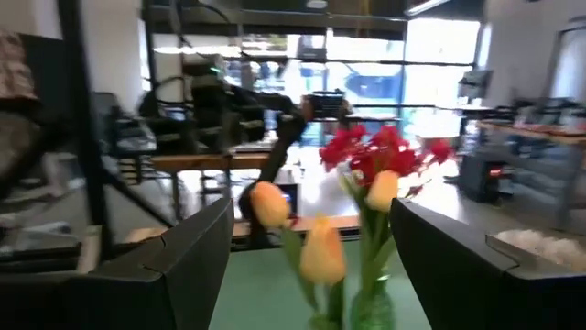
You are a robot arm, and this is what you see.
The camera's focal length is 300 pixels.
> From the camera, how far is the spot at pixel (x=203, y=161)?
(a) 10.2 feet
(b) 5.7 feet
b
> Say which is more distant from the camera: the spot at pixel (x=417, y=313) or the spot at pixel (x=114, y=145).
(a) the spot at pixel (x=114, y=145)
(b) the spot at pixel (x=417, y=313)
a
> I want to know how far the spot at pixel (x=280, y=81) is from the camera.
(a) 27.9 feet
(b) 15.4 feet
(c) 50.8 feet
b
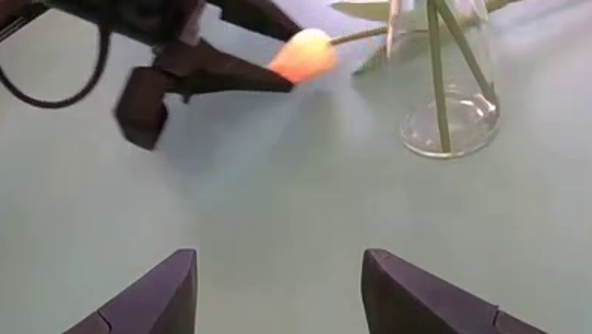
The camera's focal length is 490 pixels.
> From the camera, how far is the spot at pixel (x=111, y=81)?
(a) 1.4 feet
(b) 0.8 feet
a
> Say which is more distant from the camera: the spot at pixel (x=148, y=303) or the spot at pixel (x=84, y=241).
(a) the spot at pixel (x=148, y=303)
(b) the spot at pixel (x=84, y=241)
b
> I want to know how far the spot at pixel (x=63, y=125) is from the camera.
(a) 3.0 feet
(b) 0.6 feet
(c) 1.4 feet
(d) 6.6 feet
c
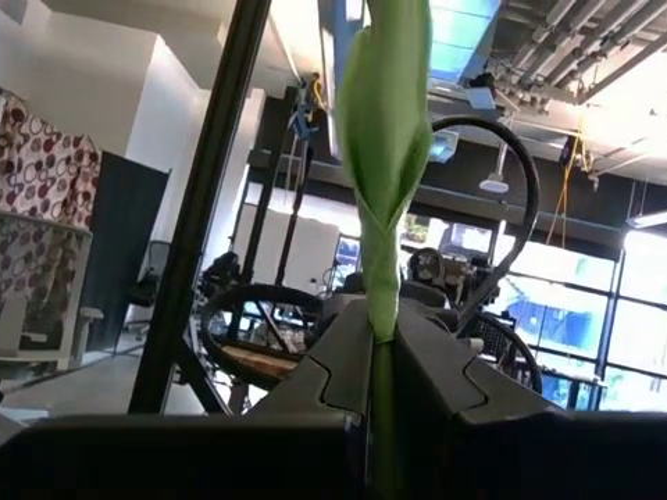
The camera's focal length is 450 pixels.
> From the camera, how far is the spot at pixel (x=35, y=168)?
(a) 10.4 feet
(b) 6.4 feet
a
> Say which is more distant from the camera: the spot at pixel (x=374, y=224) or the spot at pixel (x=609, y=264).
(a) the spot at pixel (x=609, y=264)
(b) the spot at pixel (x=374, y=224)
a
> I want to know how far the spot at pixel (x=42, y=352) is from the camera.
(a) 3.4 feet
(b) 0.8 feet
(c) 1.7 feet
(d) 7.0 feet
d
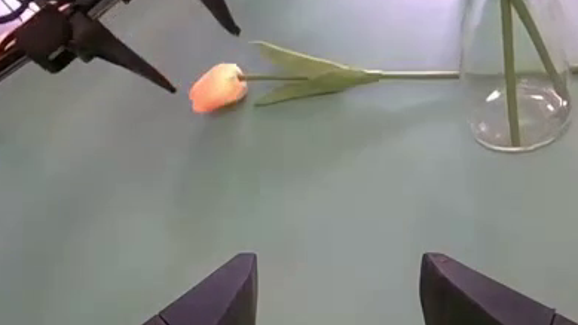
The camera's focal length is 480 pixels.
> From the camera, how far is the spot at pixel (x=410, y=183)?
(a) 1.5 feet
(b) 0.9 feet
b
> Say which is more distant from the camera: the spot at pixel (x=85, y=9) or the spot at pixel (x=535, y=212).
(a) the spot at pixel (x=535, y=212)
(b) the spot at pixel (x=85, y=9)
b
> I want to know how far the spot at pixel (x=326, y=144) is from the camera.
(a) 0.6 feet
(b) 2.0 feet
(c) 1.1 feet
c
